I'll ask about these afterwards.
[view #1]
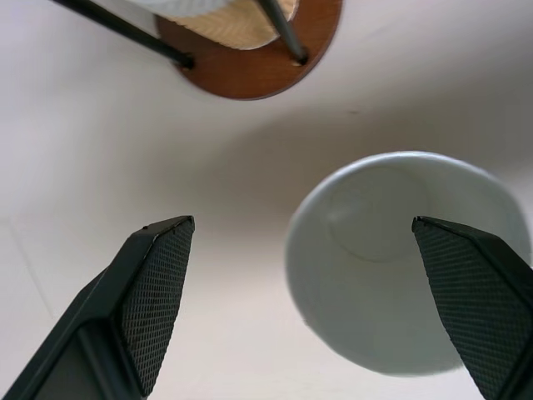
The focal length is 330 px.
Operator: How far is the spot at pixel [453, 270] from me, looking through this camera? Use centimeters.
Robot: 8.2 centimetres.
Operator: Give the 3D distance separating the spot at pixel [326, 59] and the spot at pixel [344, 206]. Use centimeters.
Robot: 7.9 centimetres.
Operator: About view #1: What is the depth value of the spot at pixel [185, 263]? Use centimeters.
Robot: 9.6 centimetres.
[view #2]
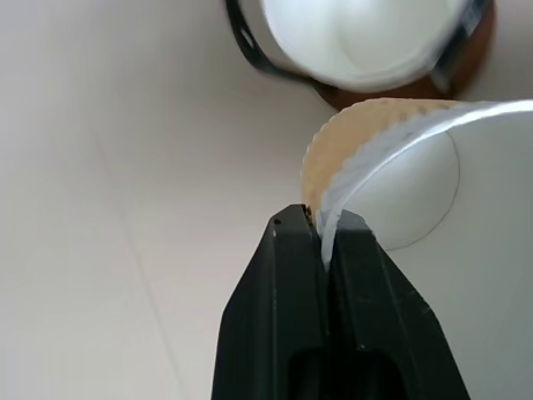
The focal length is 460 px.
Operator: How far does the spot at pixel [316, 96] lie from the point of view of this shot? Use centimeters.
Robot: 26.8 centimetres.
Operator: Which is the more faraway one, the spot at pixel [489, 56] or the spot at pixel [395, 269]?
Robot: The spot at pixel [489, 56].
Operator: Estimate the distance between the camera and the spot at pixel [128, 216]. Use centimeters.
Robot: 33.6 centimetres.
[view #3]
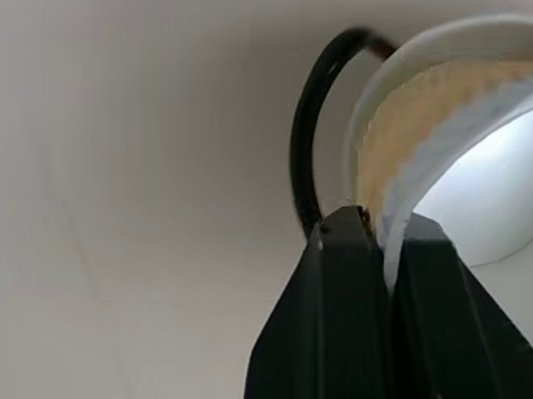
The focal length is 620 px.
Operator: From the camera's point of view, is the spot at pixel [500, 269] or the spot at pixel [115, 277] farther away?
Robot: The spot at pixel [115, 277].
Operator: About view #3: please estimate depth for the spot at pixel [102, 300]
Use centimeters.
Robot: 34.3 centimetres.
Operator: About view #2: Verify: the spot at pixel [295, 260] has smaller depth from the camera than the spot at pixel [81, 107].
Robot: Yep.
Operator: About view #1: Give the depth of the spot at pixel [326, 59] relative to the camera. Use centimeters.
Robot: 17.2 centimetres.
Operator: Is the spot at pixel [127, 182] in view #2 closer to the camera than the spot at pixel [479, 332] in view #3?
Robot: Nope.
